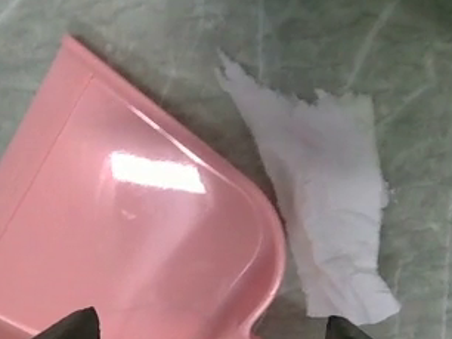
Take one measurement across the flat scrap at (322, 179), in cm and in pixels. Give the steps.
Real size ~ 4.5 cm
Opposite edges: (277, 197), (379, 158)
Size in the image = sqrt((379 - 277)**2 + (197 - 158)**2) = 109 px
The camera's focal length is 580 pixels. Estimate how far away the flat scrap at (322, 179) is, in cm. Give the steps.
Distance from the camera = focal length * real size / size in the image = 580 * 4.5 / 109 = 23.9 cm
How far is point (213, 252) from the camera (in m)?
0.26
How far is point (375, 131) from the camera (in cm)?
24.1
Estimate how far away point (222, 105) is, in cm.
23.8
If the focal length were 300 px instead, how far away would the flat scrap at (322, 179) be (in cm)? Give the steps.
Distance from the camera = focal length * real size / size in the image = 300 * 4.5 / 109 = 12.4 cm
